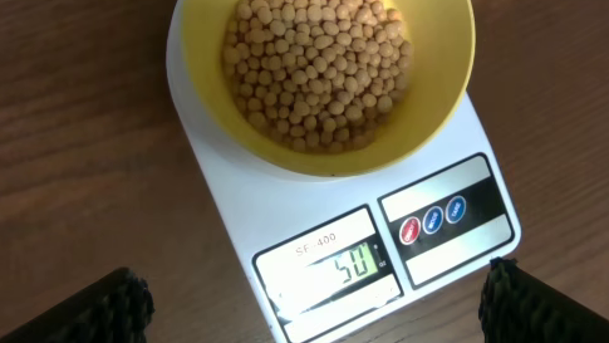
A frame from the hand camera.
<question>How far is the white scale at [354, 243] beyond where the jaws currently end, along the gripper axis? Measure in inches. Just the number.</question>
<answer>4.1</answer>
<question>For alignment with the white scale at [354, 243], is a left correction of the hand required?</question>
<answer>no</answer>
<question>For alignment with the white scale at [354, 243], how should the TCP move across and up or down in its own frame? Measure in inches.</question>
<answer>right 0.8, then down 2.8</answer>
